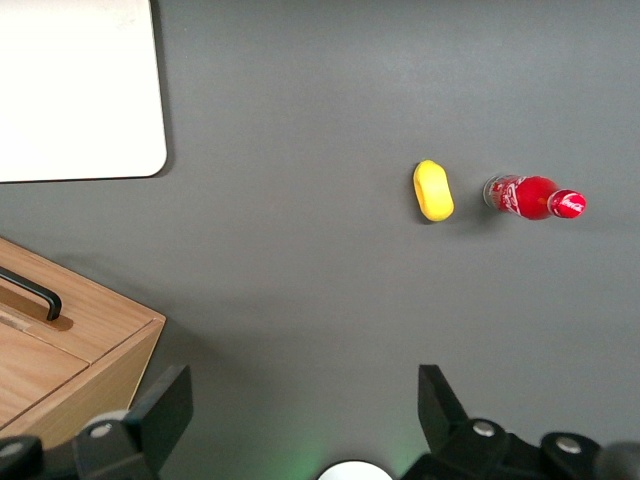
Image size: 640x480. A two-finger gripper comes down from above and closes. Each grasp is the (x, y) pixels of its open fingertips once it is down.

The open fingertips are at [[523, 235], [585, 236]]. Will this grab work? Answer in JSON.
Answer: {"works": false, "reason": "misses"}

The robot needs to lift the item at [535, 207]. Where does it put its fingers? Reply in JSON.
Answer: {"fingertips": [[539, 227], [569, 175]]}

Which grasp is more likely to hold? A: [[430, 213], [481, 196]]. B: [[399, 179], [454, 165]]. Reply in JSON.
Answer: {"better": "B", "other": "finger_hits_object"}

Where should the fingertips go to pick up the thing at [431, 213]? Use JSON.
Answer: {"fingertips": [[409, 197], [451, 185]]}

